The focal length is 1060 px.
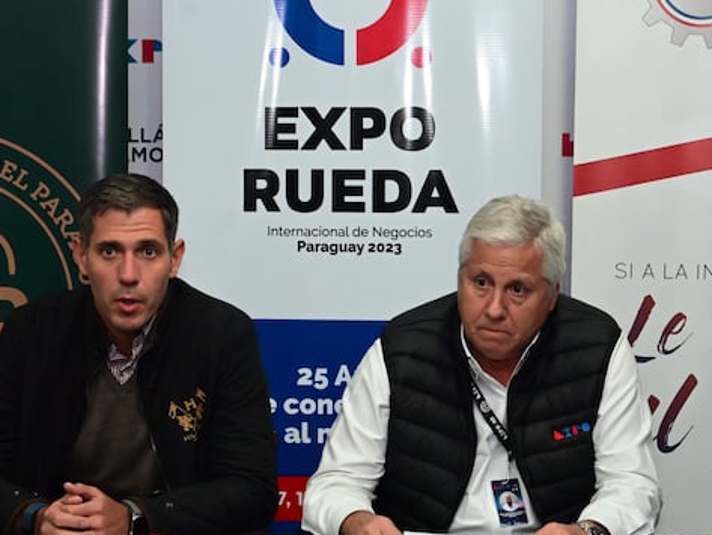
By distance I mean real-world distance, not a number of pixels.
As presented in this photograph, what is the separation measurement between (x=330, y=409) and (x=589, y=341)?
3.99ft

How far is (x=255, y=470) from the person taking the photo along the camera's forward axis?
223 cm

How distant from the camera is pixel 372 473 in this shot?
226 cm

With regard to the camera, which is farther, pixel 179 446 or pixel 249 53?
pixel 249 53

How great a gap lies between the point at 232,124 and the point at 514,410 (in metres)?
1.47

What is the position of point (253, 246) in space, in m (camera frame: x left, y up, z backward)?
(0.32, 0.07, -3.30)

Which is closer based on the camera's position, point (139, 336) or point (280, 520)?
point (139, 336)

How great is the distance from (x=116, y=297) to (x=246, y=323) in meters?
0.31

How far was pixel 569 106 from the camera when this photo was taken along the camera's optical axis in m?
3.55

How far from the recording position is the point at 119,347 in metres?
2.39

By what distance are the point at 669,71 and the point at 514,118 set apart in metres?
0.49

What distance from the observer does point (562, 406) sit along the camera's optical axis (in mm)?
2248

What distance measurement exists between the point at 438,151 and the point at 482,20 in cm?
42

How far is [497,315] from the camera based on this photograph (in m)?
2.20

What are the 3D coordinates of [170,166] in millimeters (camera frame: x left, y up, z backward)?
(570, 310, -3274)

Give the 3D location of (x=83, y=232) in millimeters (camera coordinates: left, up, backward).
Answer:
(597, 75, -2328)

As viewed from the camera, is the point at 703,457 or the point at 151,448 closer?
the point at 151,448

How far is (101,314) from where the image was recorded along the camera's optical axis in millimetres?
2357

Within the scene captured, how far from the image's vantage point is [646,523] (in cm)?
202

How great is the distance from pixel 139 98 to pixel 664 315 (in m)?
1.87

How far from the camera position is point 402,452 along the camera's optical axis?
2.26m
